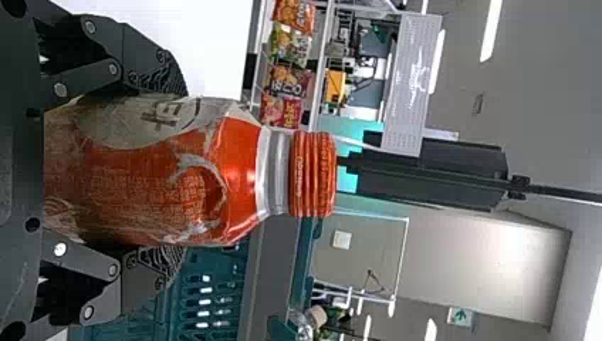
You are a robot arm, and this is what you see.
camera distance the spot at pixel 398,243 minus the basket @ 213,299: 1.94 m
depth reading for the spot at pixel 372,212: 2.27 m
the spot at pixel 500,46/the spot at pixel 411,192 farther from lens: The spot at pixel 500,46
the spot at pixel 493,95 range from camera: 3.60 m
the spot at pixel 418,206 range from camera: 2.25 m
